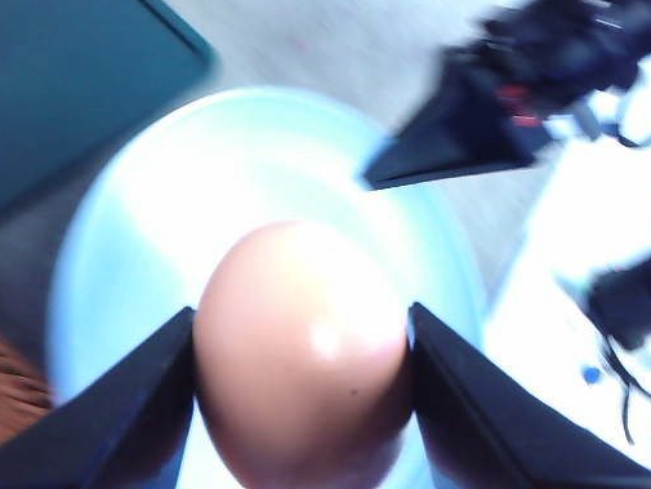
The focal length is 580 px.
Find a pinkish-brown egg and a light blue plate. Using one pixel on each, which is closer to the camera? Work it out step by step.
Pinkish-brown egg: pixel (299, 333), depth ≈ 9.9 cm
Light blue plate: pixel (245, 159), depth ≈ 29.0 cm
Depths: 9.9 < 29.0
Closer to the camera: pinkish-brown egg
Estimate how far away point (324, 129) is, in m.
0.303
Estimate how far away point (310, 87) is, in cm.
48.4
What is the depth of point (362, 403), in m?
0.099
